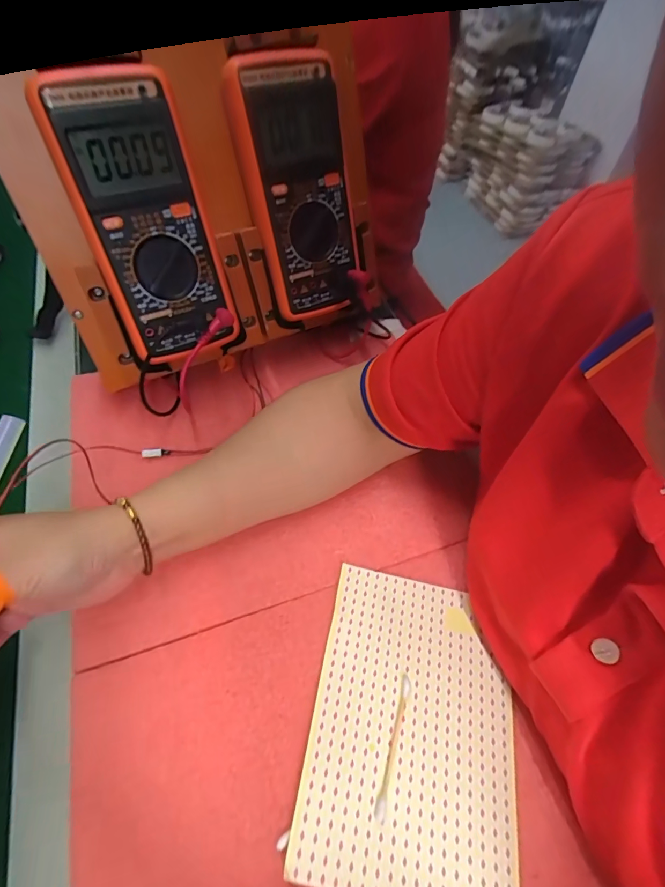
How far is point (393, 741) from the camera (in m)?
0.247
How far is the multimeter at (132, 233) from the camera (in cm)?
29.0
